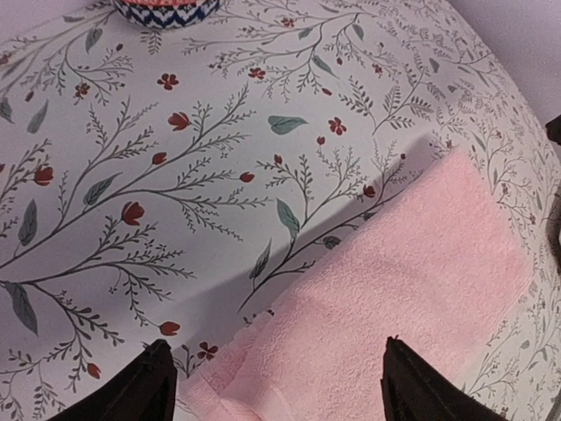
Q: The small patterned bowl at column 151, row 13 — left of the gripper or not? Return JSON.
A: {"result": true}
Q: Am I to the right of the pink towel at column 433, row 271, meaning I should slide left? Return JSON.
A: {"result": false}
Q: Along the approach vector, what's the offset from the TCP to the pink towel at column 433, row 271? [millimetres] A rough figure will do. Return JSON.
A: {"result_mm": 100}
Q: Distance from the jaw tips to the small patterned bowl at column 151, row 13 along the approach axis? [millimetres] A rough figure will do. Return JSON.
A: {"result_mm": 151}
